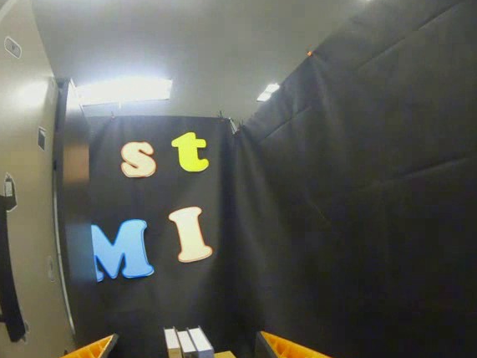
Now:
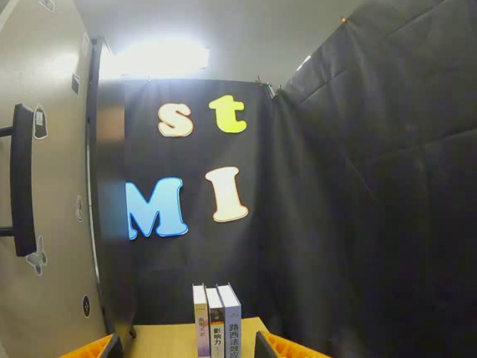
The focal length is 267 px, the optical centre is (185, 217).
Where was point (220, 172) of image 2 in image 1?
[184, 213]
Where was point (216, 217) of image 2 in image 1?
[181, 257]
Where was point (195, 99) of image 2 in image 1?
[157, 137]
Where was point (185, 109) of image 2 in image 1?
[147, 148]
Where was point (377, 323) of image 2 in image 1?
[347, 350]
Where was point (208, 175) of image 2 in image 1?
[171, 215]
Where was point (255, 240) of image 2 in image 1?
[220, 279]
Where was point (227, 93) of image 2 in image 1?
[190, 130]
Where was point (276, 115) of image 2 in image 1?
[238, 151]
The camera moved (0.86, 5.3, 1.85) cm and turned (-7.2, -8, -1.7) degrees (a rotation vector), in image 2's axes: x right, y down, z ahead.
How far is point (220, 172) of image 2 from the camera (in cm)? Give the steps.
In image 1: (184, 213)
Lens distortion: too large to triangulate
Depth by eye ≈ 123.6 cm
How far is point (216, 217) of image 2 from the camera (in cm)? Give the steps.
In image 1: (181, 257)
Lens distortion: too large to triangulate
Depth by eye ≈ 118.7 cm
